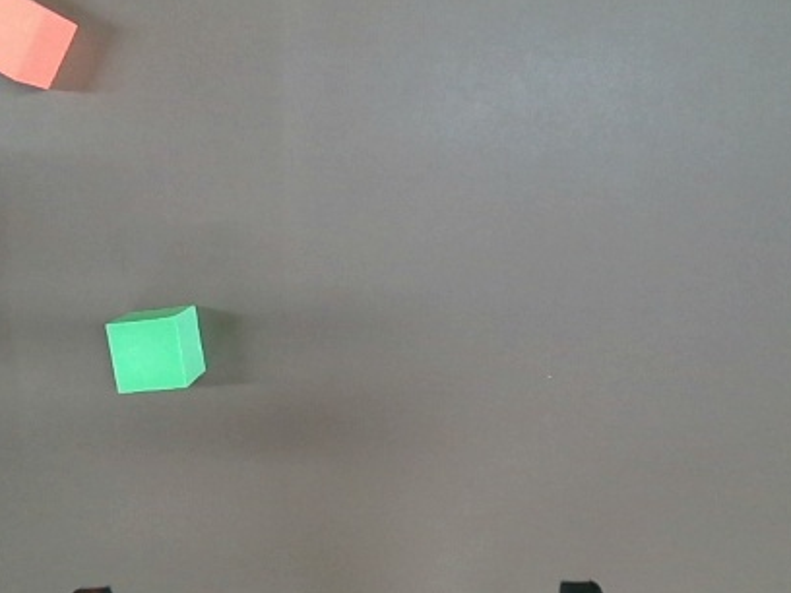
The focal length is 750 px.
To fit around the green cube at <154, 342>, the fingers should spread 7.5 centimetres.
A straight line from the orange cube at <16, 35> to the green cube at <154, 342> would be 26.0 centimetres long.
